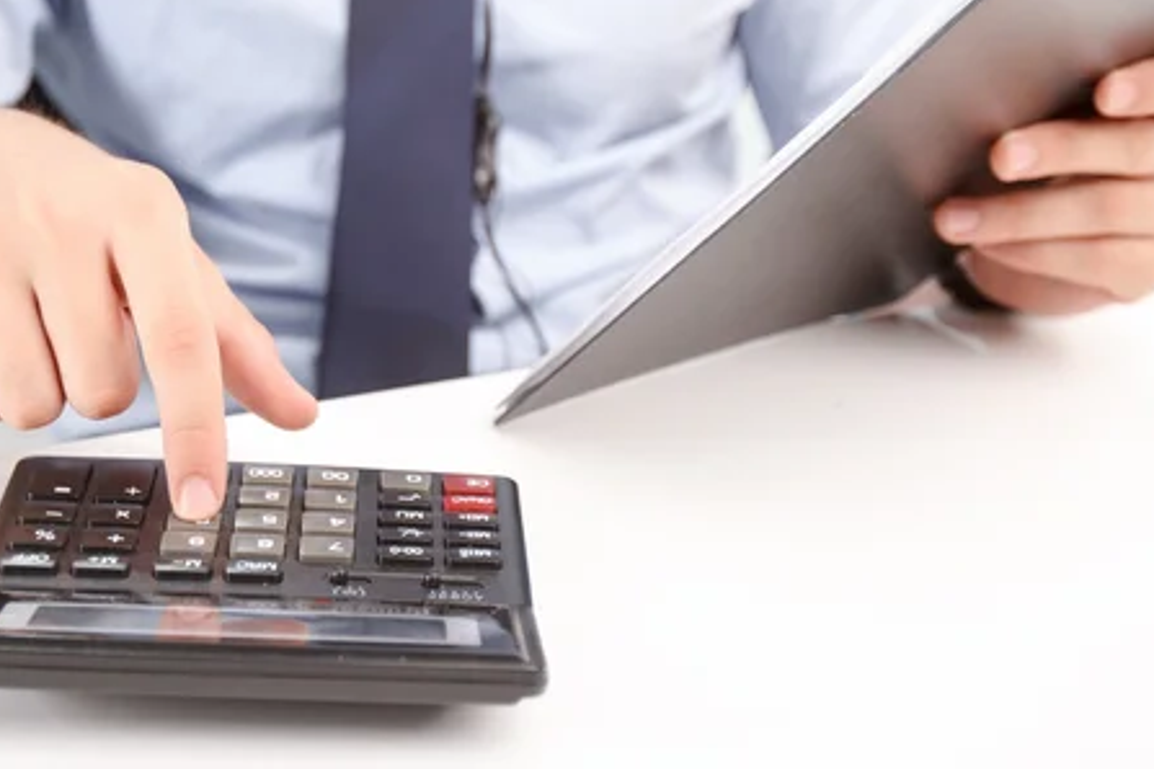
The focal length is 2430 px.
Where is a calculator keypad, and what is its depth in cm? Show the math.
Pixel: (256, 525)
Edge pixels: (9, 530), (499, 525)
Size in the image = √((499 - 9)² + (530 - 525)²) = 490 px
True size ≈ 13.7 cm
Depth = focal length × true size / size in the image = 2430 × 13.7 / 490 = 67.9 cm
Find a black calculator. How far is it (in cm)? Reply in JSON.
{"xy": [249, 587], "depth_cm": 64.5}
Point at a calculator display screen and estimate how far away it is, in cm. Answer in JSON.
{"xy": [238, 623], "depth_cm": 61.9}
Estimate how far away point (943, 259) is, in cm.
95.3
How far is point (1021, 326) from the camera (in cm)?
94.5
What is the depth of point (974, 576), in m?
0.723
